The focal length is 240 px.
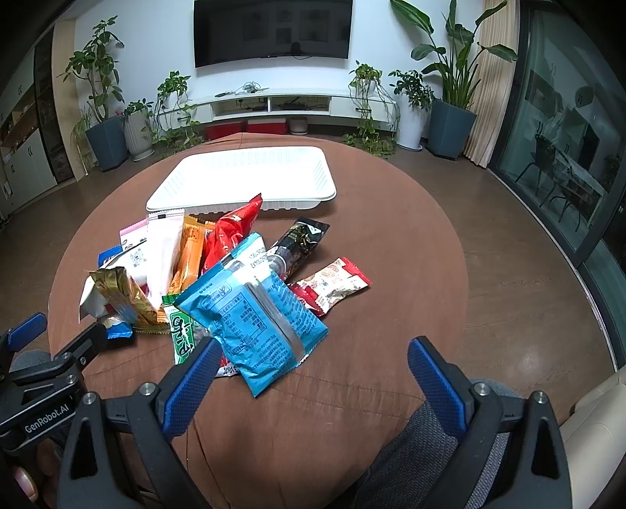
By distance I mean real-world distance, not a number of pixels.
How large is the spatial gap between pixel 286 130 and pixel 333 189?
1815 millimetres

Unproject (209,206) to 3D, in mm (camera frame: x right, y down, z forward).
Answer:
(-126, -77, 262)

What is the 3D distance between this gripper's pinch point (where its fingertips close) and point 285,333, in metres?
0.026

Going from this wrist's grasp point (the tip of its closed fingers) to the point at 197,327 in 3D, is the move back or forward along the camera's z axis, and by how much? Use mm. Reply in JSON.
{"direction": "forward", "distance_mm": 32}

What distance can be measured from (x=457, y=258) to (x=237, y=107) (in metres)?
2.020

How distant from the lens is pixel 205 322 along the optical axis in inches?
5.11

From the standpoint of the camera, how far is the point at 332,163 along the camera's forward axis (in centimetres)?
38.7

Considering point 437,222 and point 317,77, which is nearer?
point 437,222

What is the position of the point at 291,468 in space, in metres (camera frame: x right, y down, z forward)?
(-0.014, 0.124, 0.113)

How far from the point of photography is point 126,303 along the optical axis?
5.56 inches

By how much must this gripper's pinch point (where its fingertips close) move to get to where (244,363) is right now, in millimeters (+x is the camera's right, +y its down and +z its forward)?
(-44, 20, 6)

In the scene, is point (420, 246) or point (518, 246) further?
point (518, 246)

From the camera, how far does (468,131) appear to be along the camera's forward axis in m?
1.507

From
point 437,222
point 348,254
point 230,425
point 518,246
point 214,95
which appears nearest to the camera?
point 230,425

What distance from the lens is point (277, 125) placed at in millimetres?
1671

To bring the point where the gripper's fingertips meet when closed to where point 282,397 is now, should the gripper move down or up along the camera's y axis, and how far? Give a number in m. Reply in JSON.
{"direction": "down", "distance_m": 0.048}

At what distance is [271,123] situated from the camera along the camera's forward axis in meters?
1.650

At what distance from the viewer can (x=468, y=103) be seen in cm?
140.6

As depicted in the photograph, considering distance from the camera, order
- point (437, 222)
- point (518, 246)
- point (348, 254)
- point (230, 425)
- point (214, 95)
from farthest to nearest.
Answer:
point (214, 95), point (518, 246), point (437, 222), point (348, 254), point (230, 425)

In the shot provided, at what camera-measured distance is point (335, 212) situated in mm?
286

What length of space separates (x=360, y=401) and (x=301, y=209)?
22.2cm

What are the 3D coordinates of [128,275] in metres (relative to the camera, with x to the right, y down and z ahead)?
(-0.136, 0.003, 0.137)

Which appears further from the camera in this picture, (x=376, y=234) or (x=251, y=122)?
(x=251, y=122)

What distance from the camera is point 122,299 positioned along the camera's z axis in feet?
0.451

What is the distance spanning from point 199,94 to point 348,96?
4.058ft

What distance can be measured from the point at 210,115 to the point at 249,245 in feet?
6.338

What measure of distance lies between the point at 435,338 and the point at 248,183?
31.2 cm
